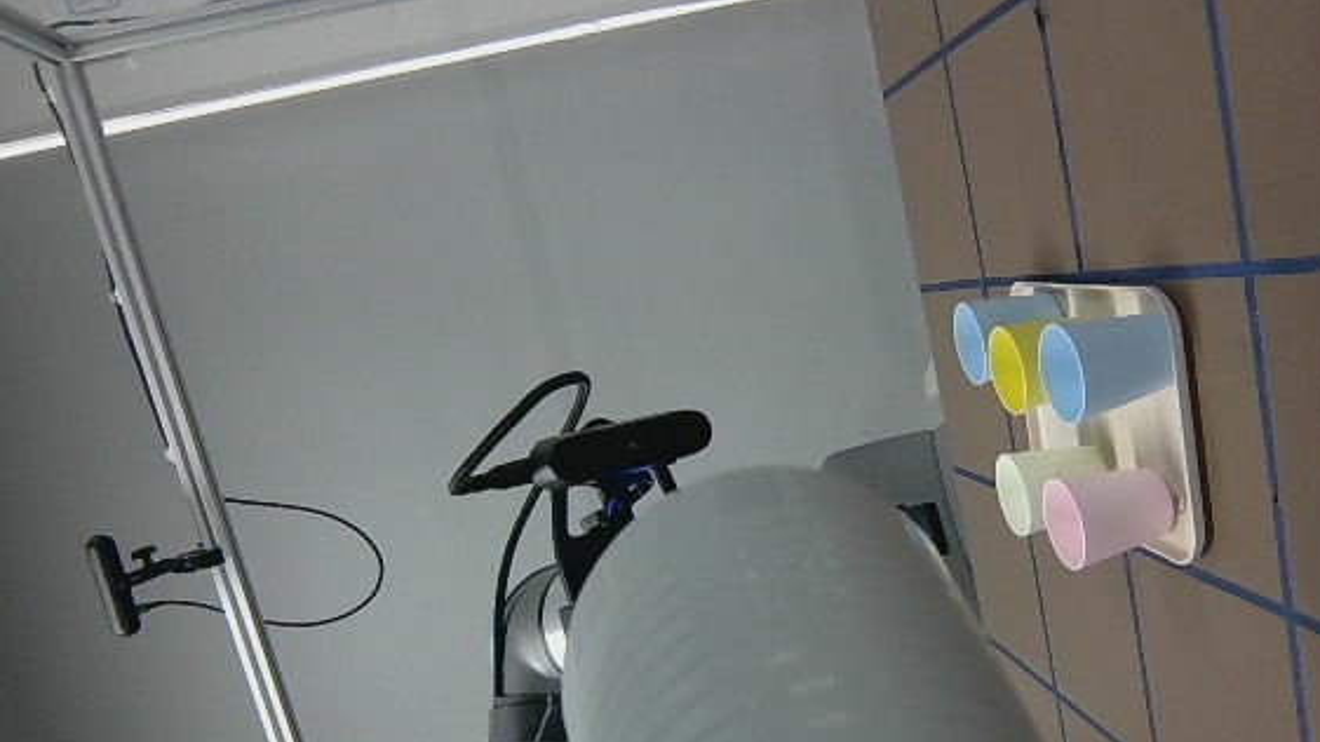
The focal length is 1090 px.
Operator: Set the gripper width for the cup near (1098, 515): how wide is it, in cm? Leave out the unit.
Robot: 6.5
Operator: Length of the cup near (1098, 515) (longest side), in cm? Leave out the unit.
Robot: 10.0
